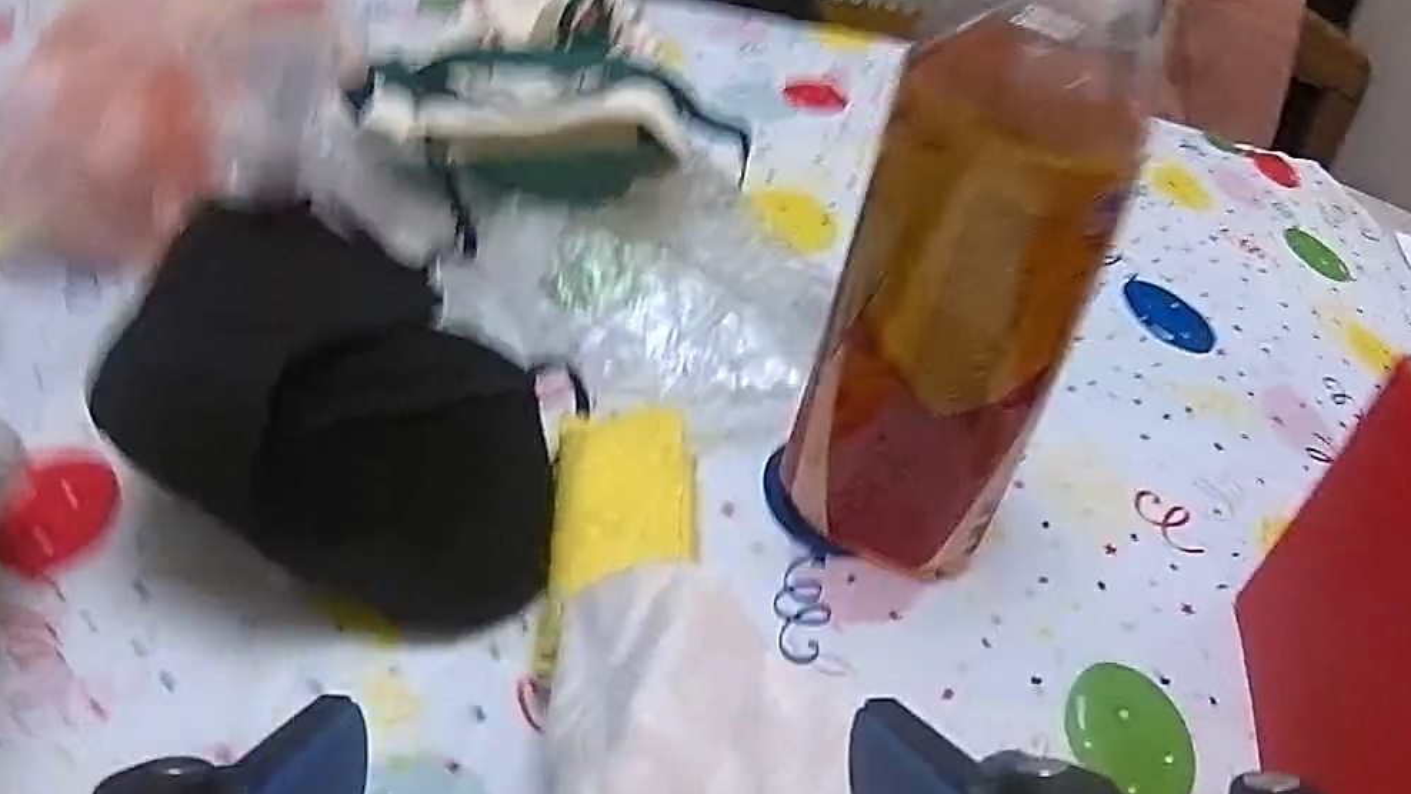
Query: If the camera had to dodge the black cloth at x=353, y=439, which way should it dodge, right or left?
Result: right
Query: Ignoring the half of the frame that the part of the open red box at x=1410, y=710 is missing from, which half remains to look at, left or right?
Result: right
